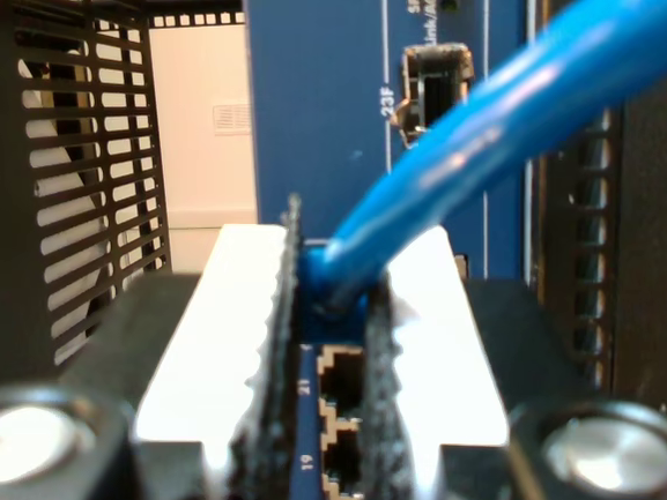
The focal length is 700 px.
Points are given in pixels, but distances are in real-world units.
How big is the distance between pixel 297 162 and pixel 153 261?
43.1cm

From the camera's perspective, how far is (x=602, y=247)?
107 millimetres

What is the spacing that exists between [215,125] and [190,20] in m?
1.160

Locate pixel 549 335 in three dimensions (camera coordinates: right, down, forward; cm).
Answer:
(2.5, 1.0, 8.2)

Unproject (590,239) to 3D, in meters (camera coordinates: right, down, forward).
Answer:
(0.039, -0.002, 0.108)

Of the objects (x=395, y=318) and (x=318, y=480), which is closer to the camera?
(x=395, y=318)

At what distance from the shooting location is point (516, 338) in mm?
82

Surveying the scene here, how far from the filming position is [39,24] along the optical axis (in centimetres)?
36.1

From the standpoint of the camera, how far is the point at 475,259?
0.391 feet

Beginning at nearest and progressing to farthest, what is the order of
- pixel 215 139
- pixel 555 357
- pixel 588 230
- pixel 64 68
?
pixel 555 357, pixel 588 230, pixel 64 68, pixel 215 139

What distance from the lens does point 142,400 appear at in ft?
0.229

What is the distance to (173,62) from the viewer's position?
1879 mm

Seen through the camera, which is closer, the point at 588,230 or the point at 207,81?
the point at 588,230

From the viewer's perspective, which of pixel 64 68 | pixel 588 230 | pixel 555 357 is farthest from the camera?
pixel 64 68

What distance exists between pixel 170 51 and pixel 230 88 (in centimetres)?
18.9

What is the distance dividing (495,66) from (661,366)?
54 millimetres

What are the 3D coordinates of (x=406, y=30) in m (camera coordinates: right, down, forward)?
(0.011, -0.034, 0.110)

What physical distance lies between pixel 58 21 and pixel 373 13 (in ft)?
1.081

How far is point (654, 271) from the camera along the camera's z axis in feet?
0.353

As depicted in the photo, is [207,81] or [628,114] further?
[207,81]

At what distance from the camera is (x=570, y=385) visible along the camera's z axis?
7.3 cm

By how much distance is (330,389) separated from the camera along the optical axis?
0.124 m
